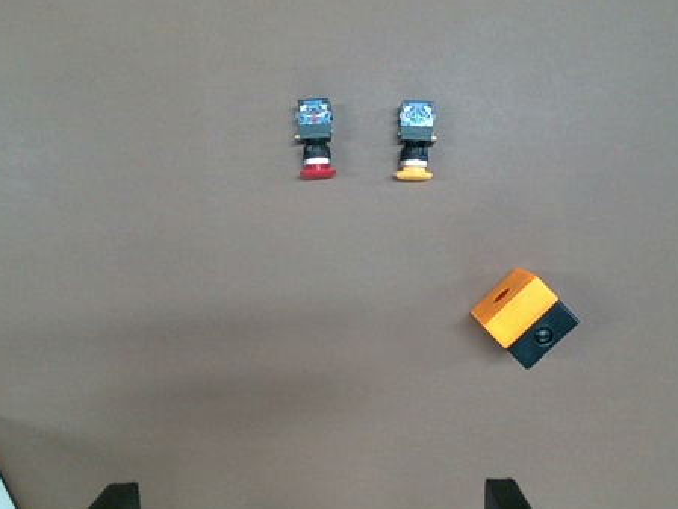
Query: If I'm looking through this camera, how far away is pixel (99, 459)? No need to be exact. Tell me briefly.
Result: Measured from the camera, pixel (99, 459) is 0.68 m away.
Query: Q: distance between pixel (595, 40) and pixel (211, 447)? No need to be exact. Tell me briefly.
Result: The straight-line distance between pixel (595, 40) and pixel (211, 447) is 0.61 m.
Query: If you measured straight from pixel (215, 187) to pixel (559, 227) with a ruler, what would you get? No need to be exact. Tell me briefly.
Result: The direct distance between pixel (215, 187) and pixel (559, 227) works out to 0.38 m.
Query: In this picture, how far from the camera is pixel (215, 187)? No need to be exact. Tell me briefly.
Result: The range from the camera to pixel (215, 187) is 0.64 m.
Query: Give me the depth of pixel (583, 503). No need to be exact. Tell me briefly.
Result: Pixel (583, 503) is at a depth of 0.67 m.
